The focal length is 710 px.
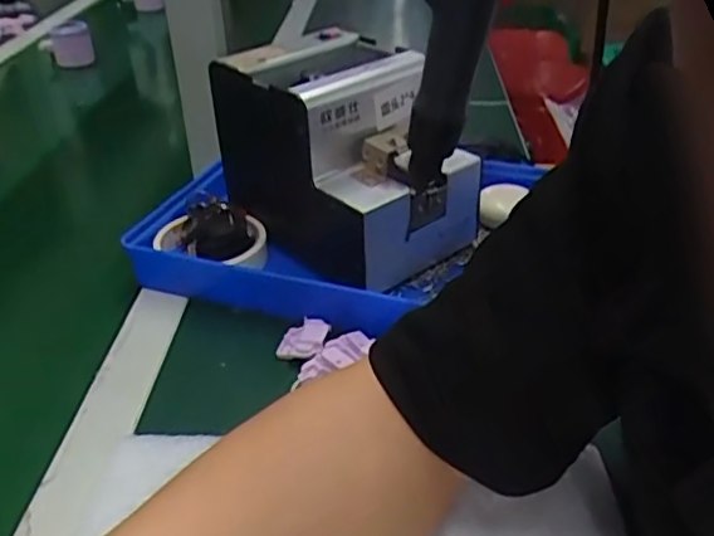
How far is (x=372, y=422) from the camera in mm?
330

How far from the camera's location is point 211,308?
532 millimetres

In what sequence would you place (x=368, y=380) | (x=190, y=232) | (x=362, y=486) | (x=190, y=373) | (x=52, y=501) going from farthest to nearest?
(x=190, y=232)
(x=190, y=373)
(x=52, y=501)
(x=368, y=380)
(x=362, y=486)

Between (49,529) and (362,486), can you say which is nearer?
(362,486)

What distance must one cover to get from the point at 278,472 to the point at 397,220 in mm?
238

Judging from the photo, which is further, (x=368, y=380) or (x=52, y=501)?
(x=52, y=501)

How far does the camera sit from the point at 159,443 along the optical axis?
41.3cm

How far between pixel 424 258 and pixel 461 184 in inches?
2.46

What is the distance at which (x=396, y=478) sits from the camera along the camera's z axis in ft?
1.070

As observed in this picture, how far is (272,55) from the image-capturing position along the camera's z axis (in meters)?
0.540

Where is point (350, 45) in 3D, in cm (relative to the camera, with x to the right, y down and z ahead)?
(-0.6, -18.5, 59.0)

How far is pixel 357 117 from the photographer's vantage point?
1.683 feet

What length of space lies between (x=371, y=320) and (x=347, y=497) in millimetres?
200

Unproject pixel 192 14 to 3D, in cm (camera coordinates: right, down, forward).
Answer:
(-14.0, -21.5, 60.4)

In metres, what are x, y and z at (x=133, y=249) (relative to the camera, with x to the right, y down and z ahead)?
(-0.167, -0.014, 0.530)

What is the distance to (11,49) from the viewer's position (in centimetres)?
107.3

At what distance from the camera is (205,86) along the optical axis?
0.736m

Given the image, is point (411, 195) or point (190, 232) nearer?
point (411, 195)

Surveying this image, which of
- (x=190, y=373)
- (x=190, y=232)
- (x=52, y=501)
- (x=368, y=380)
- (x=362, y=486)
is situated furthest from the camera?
(x=190, y=232)

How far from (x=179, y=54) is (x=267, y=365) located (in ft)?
1.035

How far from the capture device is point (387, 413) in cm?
33.4

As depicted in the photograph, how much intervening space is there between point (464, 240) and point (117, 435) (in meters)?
0.293

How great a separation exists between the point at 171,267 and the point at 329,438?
258mm
